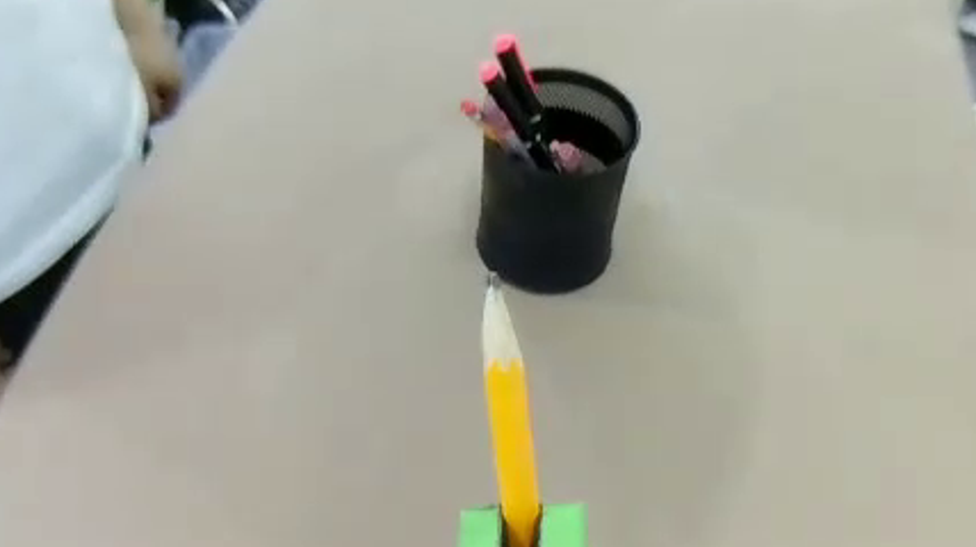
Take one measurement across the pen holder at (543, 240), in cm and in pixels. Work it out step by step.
Physical span ≈ 12.5 cm
Edge pixels: (525, 287), (576, 72)
Apparent span = √((576 - 525)² + (287 - 72)²) = 221 px
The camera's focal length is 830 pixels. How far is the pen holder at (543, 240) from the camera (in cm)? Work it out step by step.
Depth = focal length × physical span / apparent span = 830 × 12.5 / 221 = 46.9 cm
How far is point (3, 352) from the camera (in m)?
0.618
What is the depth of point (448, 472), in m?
0.415
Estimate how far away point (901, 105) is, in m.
0.604
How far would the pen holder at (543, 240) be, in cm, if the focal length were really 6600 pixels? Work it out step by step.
Depth = focal length × physical span / apparent span = 6600 × 12.5 / 221 = 373.3 cm
